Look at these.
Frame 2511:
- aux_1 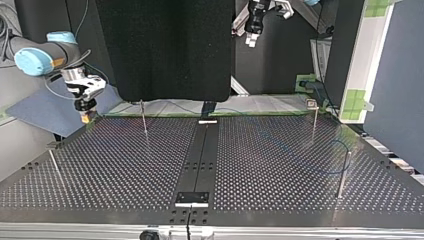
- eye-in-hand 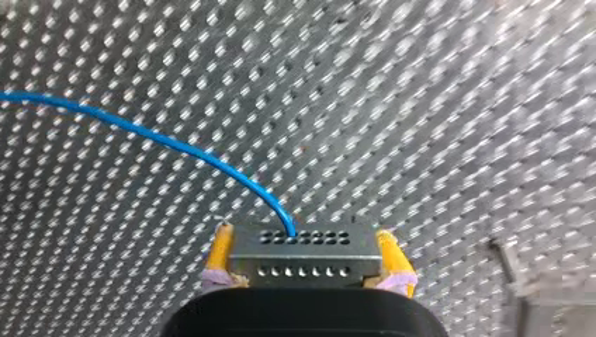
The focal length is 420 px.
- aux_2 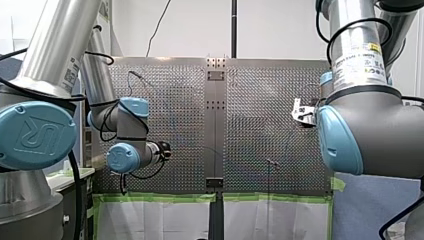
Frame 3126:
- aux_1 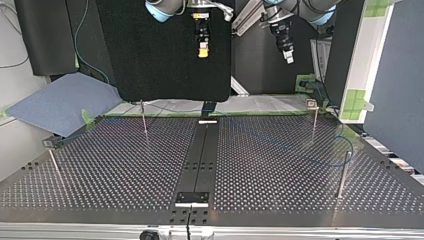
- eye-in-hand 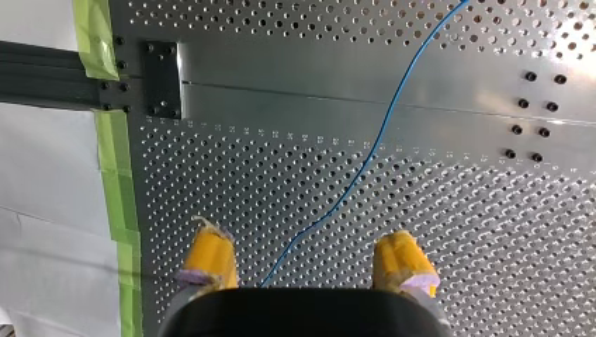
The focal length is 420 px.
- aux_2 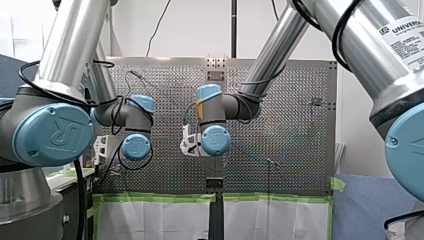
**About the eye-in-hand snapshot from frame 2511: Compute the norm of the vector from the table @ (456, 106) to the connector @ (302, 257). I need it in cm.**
20.9 cm

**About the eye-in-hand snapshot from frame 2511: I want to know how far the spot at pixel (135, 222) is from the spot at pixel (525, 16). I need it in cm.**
33.3 cm

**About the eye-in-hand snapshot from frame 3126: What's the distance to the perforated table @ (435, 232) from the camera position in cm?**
56.0 cm

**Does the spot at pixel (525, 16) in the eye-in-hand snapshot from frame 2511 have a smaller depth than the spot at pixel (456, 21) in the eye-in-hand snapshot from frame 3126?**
yes

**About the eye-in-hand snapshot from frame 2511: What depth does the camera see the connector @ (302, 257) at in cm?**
11.9 cm

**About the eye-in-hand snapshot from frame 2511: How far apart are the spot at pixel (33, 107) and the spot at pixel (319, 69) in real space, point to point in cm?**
23.3 cm

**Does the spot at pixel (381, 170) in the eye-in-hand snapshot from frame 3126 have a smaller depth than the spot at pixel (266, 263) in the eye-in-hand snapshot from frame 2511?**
no

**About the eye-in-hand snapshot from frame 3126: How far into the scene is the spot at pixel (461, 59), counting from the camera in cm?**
47.4 cm

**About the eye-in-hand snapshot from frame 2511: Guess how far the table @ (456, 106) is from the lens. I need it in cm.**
28.5 cm

